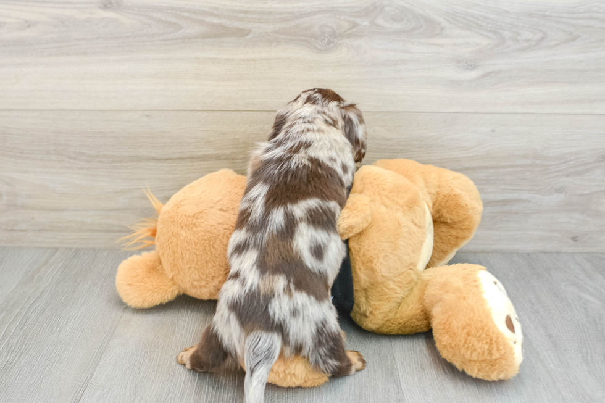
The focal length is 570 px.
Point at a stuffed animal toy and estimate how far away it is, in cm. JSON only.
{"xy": [381, 264], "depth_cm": 64.5}
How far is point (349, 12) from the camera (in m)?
0.730
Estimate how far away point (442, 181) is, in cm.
71.9
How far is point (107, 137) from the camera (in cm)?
80.3
